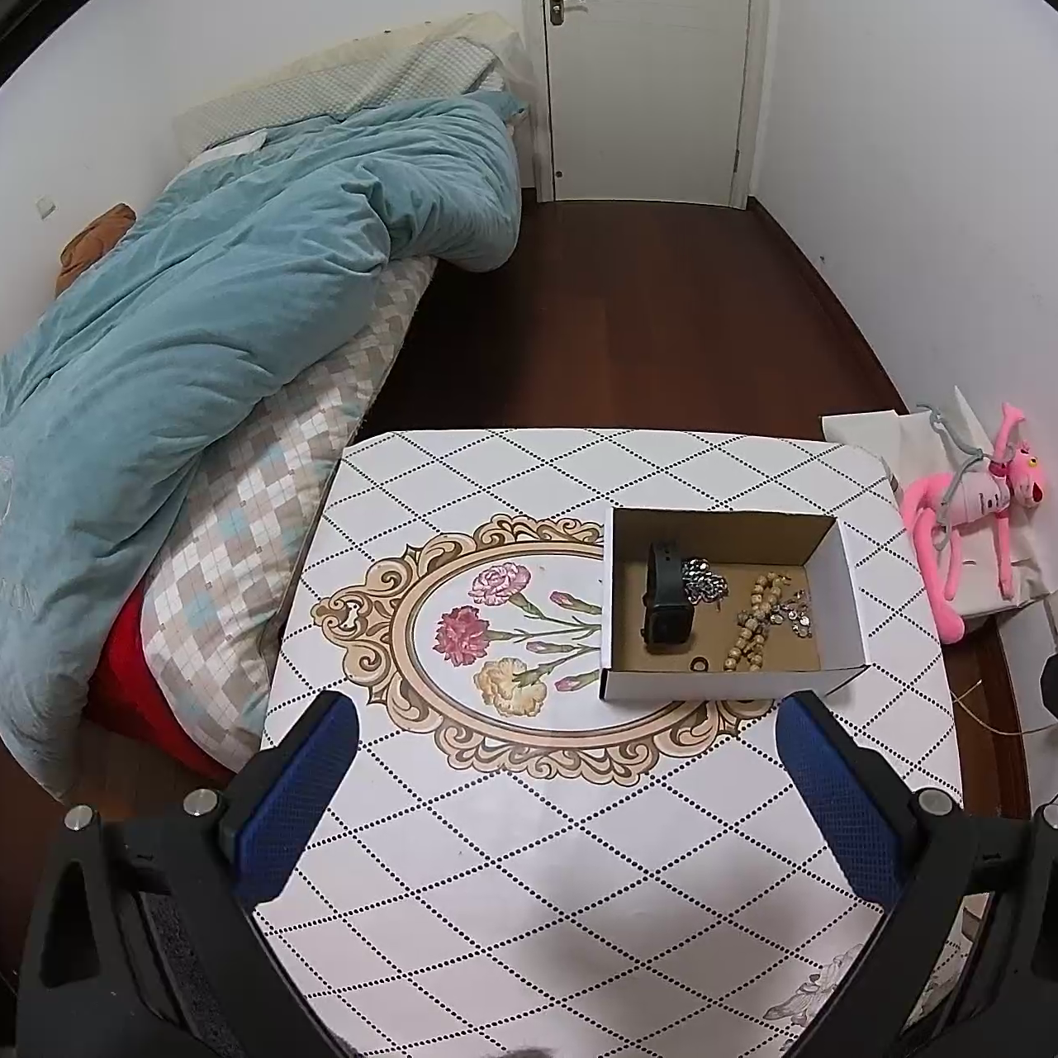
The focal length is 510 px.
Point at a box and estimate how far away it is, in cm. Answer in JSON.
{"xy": [746, 545], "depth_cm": 37.9}
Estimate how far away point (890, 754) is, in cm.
31.2
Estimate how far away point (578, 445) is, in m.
0.479
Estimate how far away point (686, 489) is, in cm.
44.7
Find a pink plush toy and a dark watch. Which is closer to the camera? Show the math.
Pink plush toy: pixel (970, 496), depth ~ 65.0 cm
Dark watch: pixel (667, 612), depth ~ 33.6 cm
Compare the depths: 33.6 < 65.0
Answer: dark watch
